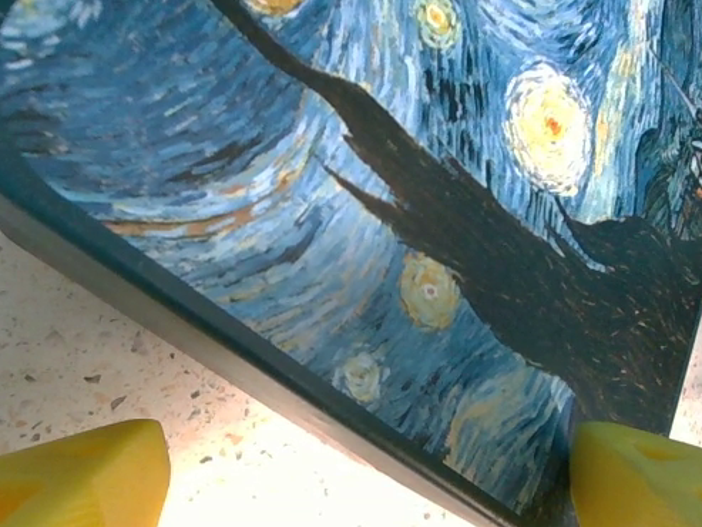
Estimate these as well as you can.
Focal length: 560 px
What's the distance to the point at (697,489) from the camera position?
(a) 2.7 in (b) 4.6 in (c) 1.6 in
a
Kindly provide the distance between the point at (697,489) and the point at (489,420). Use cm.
2.7 cm
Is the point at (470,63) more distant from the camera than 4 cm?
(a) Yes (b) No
a
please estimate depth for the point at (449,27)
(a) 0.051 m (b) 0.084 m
b
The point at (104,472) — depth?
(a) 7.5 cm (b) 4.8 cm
a
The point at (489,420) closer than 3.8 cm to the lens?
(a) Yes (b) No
b
